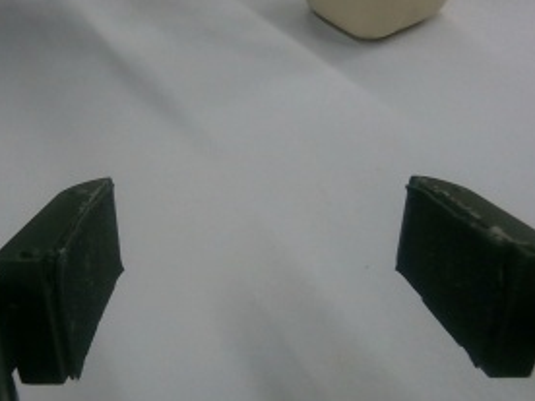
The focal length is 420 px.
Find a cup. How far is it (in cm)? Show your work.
Location: (377, 6)
Edges: (314, 12), (439, 12)
Apparent size = 439 - 314 = 125 px
True size ≈ 8.5 cm
Distance from the camera = focal length · true size / apparent size = 420 · 8.5 / 125 = 28.6 cm
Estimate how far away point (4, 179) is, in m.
0.25
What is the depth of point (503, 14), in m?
0.29
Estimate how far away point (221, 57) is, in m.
0.30
